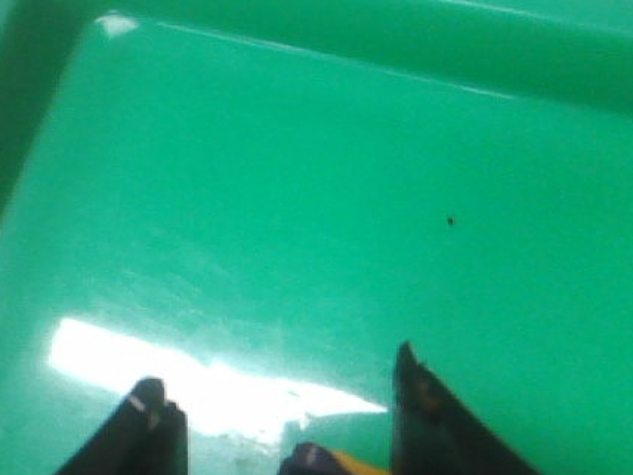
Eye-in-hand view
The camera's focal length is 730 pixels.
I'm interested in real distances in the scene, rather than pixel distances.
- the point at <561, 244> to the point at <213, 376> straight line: 11.2 cm
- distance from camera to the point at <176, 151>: 24.2 cm
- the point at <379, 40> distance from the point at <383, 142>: 3.3 cm
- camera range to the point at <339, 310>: 22.3 cm
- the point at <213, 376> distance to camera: 22.0 cm
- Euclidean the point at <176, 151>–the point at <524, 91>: 11.4 cm
